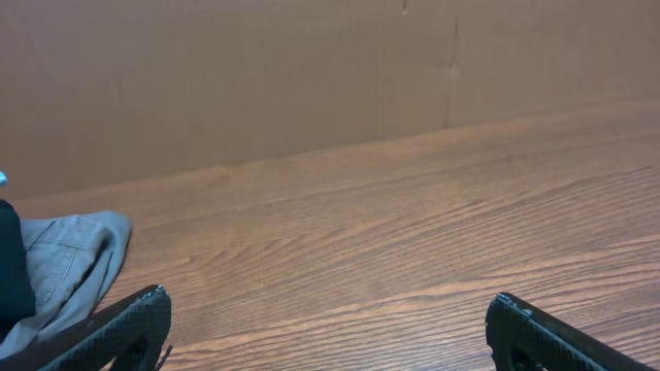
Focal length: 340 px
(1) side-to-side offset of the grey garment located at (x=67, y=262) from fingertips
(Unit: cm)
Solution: left by 26.5 centimeters
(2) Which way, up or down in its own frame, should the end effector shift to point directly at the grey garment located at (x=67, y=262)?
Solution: down
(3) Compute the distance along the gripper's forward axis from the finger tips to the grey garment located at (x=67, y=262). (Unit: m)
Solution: 0.195 meters
